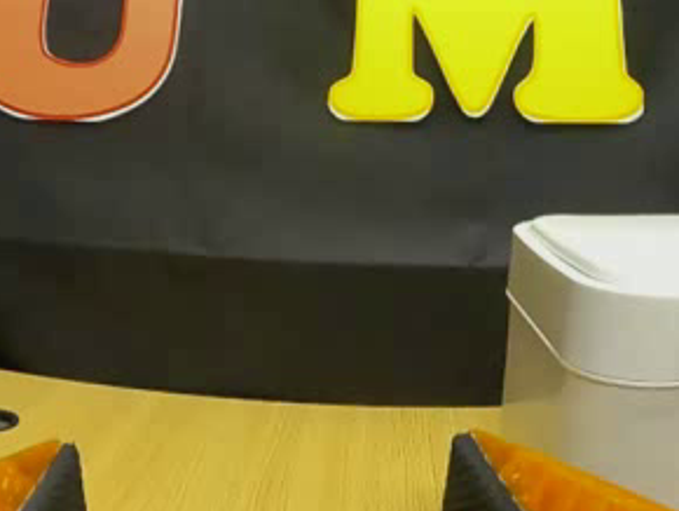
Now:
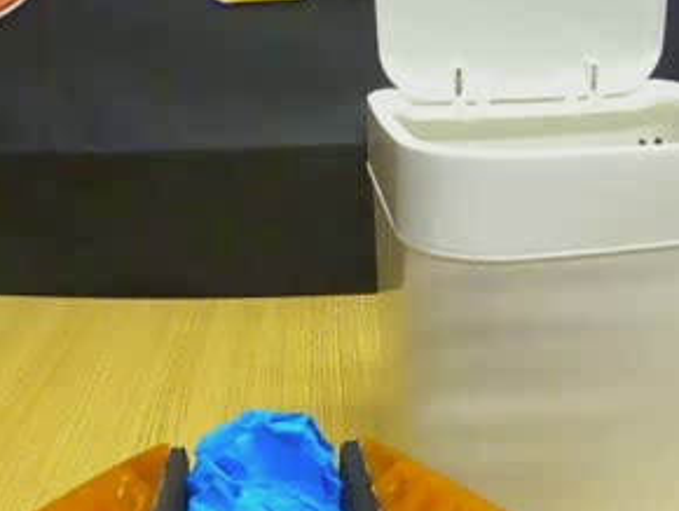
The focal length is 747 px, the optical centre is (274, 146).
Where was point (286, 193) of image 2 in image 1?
[390, 308]
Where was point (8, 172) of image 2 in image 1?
[113, 265]
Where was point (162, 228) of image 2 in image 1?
[263, 333]
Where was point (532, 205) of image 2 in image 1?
out of view
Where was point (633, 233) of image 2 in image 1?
out of view
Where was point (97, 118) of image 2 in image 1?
[208, 220]
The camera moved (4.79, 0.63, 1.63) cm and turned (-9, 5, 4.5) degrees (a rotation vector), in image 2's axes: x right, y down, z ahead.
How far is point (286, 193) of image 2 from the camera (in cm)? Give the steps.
In image 1: (390, 308)
Lens distortion: too large to triangulate
Depth: about 72.4 cm
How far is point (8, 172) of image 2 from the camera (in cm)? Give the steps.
In image 1: (113, 265)
Lens distortion: too large to triangulate
Depth: about 74.2 cm
